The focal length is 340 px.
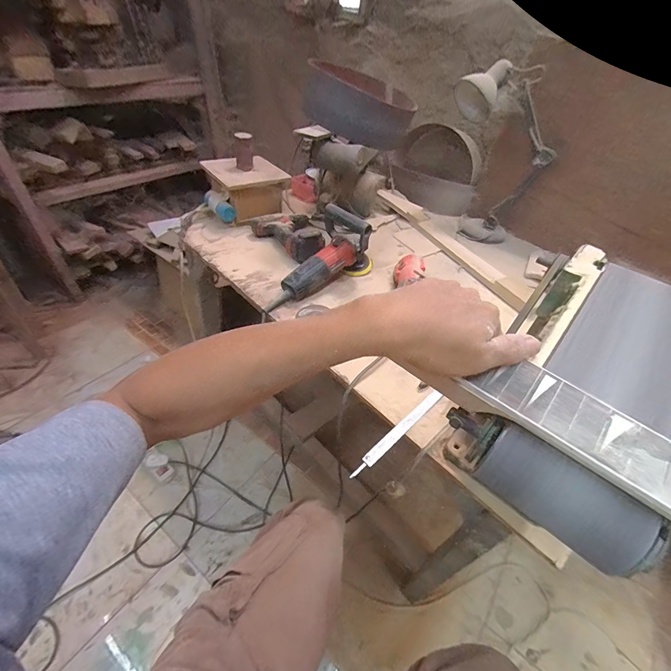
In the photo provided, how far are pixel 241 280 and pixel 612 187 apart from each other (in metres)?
0.991

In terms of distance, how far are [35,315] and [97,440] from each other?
2013 millimetres

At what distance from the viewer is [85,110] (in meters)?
1.355

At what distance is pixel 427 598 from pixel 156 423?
1024 millimetres

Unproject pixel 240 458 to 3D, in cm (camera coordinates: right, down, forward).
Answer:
(-34.4, 44.7, 122.4)

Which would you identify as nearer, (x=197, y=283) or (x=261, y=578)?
(x=261, y=578)

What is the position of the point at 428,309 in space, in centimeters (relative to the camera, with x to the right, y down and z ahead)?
(7.1, -2.0, 25.9)

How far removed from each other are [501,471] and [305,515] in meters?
0.484

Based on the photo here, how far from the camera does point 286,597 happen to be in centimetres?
51.4

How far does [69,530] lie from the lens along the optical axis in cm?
21.3

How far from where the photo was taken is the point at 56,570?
0.212 meters

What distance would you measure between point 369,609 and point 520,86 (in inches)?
57.01

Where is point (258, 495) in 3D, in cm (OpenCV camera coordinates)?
(-25.8, 53.3, 112.9)

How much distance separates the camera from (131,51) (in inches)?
53.30

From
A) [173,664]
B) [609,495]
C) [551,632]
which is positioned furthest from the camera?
[551,632]

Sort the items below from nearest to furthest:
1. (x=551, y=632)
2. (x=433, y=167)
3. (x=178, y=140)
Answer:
(x=551, y=632) < (x=433, y=167) < (x=178, y=140)

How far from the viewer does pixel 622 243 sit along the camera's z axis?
92.9 centimetres

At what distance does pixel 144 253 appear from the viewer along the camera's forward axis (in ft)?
5.823

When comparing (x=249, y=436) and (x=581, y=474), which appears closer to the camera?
(x=581, y=474)

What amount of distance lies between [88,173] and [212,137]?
0.640 metres

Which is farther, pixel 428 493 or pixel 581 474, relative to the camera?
pixel 428 493

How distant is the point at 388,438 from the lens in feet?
1.766

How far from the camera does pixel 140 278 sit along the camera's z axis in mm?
1933
